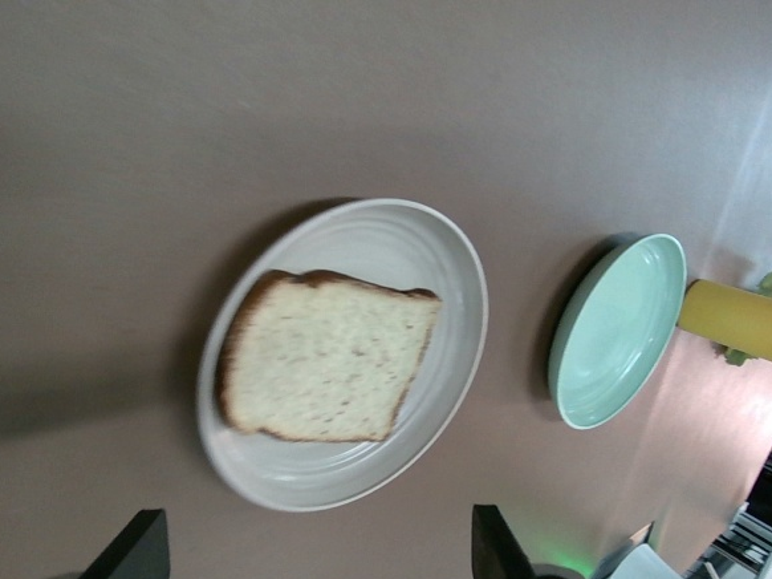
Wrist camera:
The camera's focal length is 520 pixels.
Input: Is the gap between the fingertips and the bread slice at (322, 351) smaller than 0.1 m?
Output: No
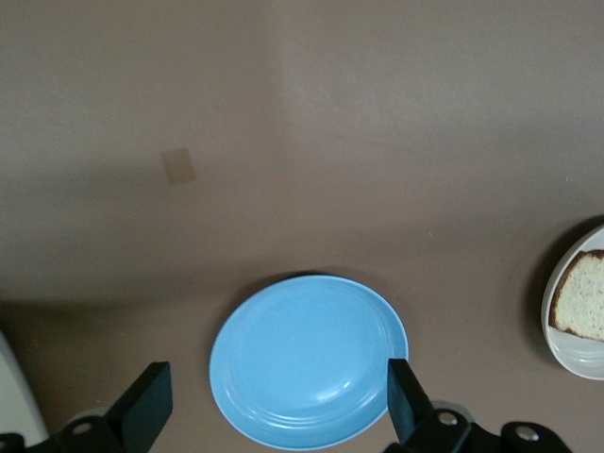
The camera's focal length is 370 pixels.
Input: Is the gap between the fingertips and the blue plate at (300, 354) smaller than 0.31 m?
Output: Yes
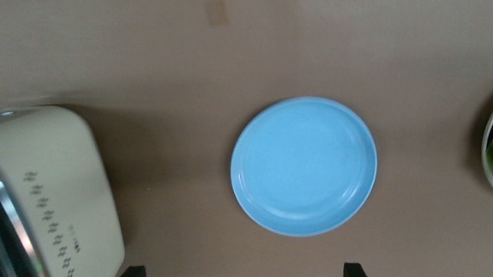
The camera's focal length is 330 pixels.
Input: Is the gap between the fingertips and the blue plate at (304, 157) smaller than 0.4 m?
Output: Yes
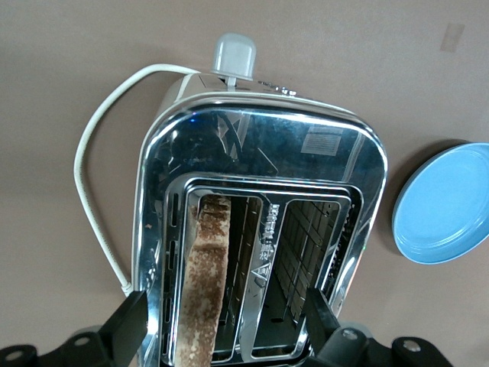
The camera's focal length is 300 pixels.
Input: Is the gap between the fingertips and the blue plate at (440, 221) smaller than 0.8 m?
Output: Yes
